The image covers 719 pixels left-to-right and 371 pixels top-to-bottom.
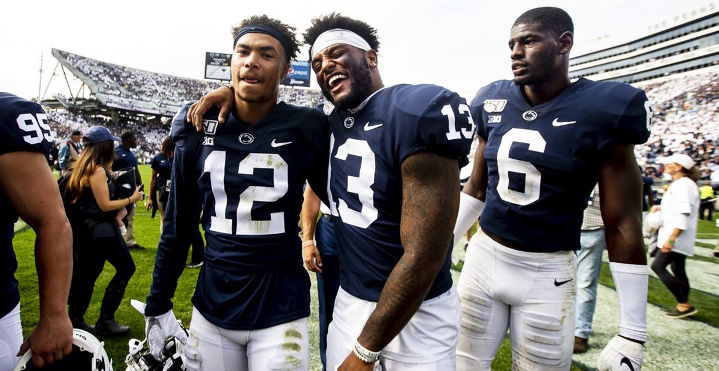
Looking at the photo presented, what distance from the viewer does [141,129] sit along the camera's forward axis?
42781 mm

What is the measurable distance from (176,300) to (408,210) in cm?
399

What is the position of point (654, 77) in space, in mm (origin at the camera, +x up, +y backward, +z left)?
(12825, -48156, -35091)

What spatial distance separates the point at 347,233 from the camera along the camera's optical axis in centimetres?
164

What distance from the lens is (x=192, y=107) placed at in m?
1.97

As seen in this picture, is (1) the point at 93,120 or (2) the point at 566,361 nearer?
(2) the point at 566,361

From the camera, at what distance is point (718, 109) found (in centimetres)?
2570

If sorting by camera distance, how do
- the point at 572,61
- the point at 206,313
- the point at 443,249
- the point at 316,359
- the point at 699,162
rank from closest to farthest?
1. the point at 443,249
2. the point at 206,313
3. the point at 316,359
4. the point at 699,162
5. the point at 572,61

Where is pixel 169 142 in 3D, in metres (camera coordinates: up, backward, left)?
(0.62, -5.86, 2.75)

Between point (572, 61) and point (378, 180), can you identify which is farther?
point (572, 61)

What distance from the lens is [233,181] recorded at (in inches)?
71.7

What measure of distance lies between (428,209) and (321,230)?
1.72 m

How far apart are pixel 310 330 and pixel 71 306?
2.13m

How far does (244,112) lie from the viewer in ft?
6.36

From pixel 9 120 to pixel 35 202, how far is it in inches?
11.9

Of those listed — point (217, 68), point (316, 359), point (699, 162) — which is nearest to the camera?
point (316, 359)

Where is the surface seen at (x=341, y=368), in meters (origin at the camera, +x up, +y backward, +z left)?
(-0.63, -1.40, 0.06)

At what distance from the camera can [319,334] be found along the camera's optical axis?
12.8ft

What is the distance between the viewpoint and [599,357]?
5.80ft

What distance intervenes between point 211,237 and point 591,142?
1.79 meters

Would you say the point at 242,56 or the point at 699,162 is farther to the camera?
the point at 699,162

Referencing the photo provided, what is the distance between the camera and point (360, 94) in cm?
167

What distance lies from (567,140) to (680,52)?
5793cm
